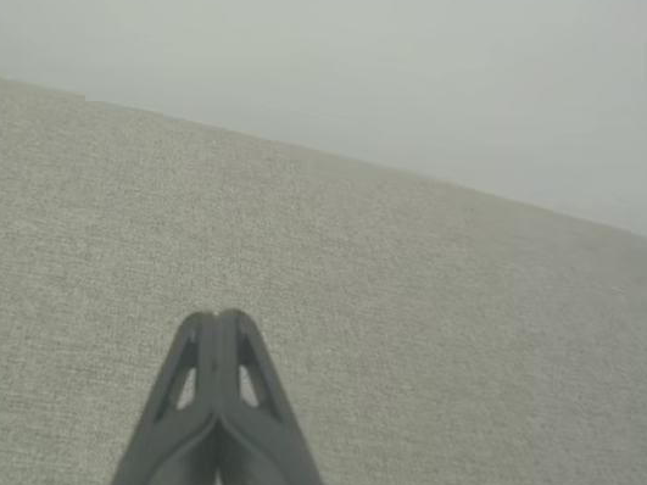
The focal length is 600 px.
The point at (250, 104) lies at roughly 0.619 metres from the camera.
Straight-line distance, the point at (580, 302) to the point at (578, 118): 0.356 metres.
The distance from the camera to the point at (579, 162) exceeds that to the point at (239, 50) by 0.124 metres.
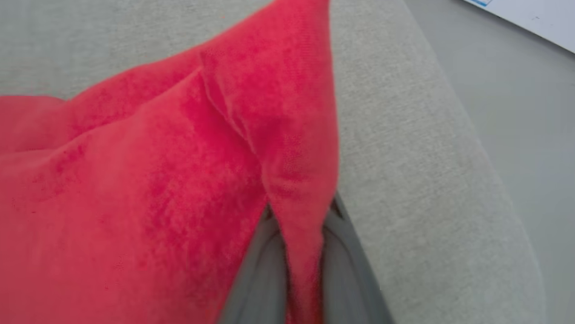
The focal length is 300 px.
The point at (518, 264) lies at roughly 0.170 metres from the camera.
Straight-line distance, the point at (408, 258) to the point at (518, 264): 0.071 metres.
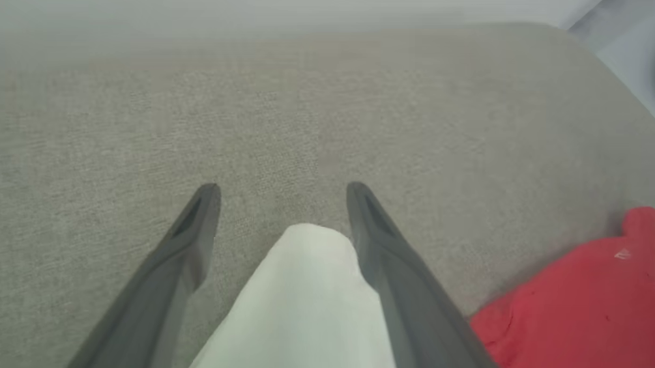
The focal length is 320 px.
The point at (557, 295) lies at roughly 0.240 metres from the camera.
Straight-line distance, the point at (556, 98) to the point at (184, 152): 0.405 metres.
